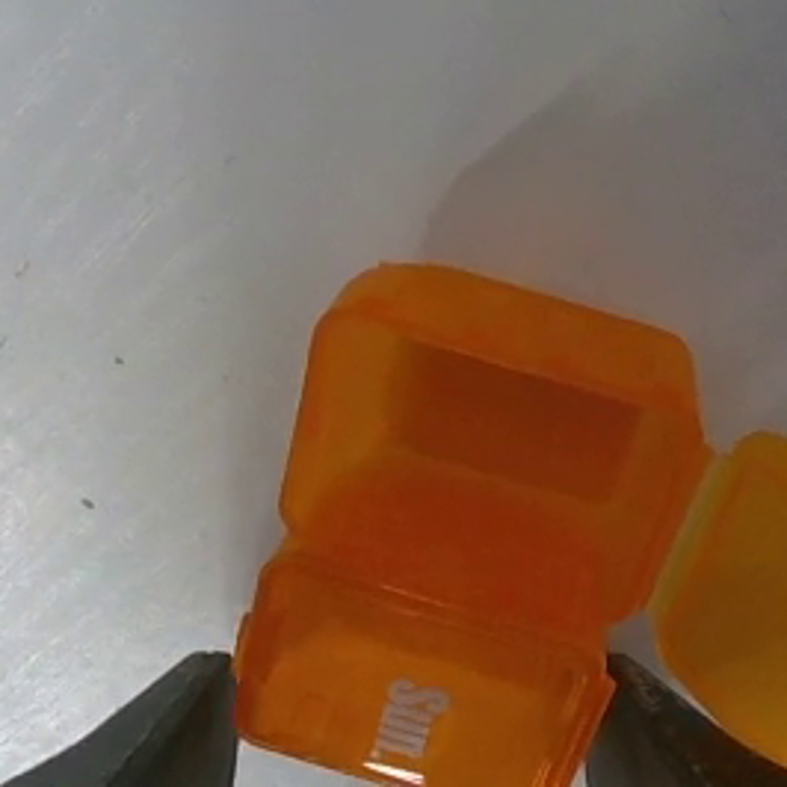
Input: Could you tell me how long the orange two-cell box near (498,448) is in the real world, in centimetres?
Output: 5.6 cm
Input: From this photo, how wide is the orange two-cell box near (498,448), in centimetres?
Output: 4.0 cm
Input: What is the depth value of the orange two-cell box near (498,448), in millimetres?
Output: 118 mm
